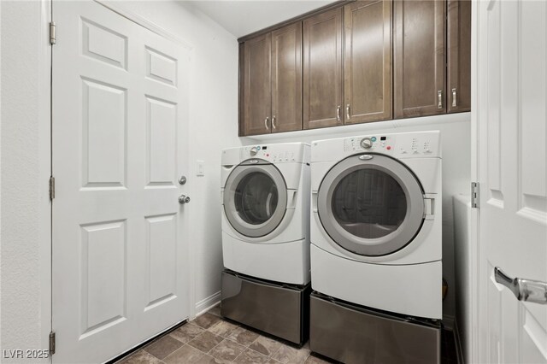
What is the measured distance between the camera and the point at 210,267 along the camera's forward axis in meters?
2.10

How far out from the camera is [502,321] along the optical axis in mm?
637

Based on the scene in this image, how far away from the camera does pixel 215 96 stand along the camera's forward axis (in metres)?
2.16

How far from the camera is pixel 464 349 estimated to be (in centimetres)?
128

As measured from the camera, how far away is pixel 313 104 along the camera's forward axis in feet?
6.57

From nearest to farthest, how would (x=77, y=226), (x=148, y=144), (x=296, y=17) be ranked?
(x=77, y=226)
(x=148, y=144)
(x=296, y=17)

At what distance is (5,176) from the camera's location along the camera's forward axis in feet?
3.26

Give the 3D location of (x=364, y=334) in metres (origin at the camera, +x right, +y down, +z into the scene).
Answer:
(0.50, 0.84, 1.33)

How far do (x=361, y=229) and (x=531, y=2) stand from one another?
1103 millimetres

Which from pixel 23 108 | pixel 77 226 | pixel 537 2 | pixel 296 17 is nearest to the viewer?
pixel 537 2

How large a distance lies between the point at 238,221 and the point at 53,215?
1.02 m

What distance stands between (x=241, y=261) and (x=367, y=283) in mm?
877

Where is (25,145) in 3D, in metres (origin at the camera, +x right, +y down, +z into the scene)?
(-1.08, -0.16, 1.06)

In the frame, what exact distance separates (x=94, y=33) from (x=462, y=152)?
2.50m

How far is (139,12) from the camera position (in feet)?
5.16

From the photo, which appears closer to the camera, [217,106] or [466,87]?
[466,87]

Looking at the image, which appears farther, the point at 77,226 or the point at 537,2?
the point at 77,226

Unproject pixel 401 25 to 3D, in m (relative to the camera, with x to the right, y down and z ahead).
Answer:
(0.87, -1.07, 1.66)

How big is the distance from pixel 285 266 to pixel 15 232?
4.43 feet

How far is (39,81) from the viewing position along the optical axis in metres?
1.15

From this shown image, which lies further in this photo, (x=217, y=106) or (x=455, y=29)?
(x=217, y=106)

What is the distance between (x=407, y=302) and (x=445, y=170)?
110 cm

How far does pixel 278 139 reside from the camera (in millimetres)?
2549
